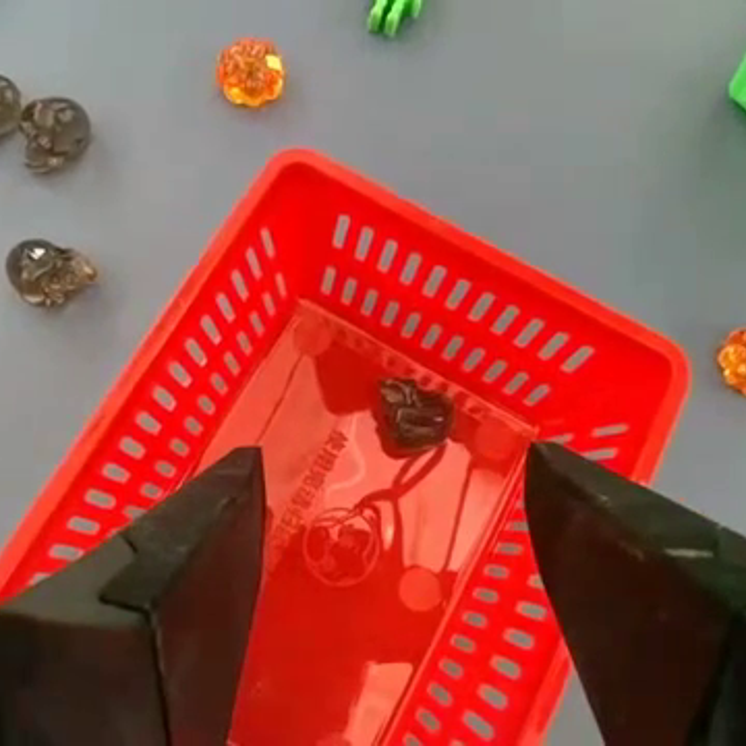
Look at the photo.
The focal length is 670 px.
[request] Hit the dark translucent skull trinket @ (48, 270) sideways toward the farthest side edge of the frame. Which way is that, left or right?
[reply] right
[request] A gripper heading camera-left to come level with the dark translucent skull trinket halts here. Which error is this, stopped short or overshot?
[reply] stopped short
